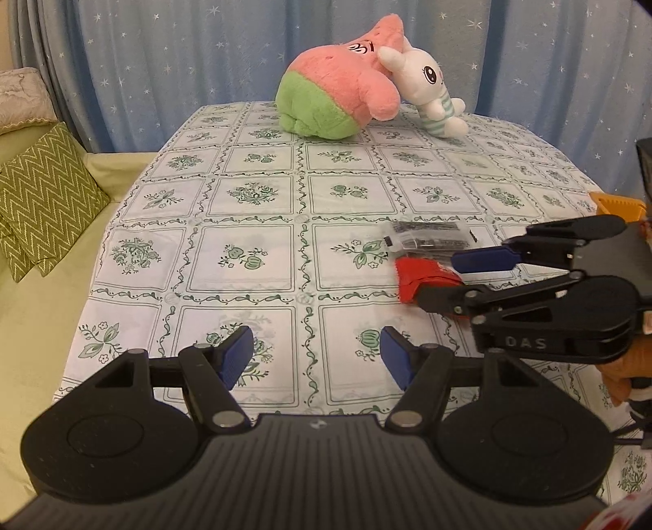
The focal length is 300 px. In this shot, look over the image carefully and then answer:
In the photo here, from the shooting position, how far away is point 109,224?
26.8cm

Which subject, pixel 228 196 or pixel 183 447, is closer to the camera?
pixel 183 447

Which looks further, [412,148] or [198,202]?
[412,148]

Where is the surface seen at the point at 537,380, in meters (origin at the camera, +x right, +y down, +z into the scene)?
(0.062, 0.035, 0.064)

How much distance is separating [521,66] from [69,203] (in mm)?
1348

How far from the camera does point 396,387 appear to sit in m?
0.173

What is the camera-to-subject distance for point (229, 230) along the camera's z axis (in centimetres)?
26.7

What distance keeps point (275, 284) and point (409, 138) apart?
34.0 centimetres

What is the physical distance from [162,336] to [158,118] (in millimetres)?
918

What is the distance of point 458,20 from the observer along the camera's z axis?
0.459 meters

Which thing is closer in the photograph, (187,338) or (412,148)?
(187,338)

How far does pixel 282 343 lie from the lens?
0.634ft

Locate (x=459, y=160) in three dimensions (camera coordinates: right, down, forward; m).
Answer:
(0.203, -0.140, 0.391)

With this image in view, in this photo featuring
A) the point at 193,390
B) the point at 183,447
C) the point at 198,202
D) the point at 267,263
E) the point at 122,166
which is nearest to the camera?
the point at 183,447

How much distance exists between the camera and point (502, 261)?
180 mm

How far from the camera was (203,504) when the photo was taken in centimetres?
3.6

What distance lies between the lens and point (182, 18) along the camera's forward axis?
0.570 metres

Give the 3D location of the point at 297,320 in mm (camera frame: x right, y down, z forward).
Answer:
(-14, 42, 206)

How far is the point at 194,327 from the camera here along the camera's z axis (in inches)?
7.74

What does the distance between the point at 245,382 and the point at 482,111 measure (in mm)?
829

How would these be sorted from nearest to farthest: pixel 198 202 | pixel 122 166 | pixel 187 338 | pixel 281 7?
pixel 187 338 < pixel 198 202 < pixel 281 7 < pixel 122 166

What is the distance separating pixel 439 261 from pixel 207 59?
78.9 centimetres

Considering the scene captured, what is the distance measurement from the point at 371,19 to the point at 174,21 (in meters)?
0.528
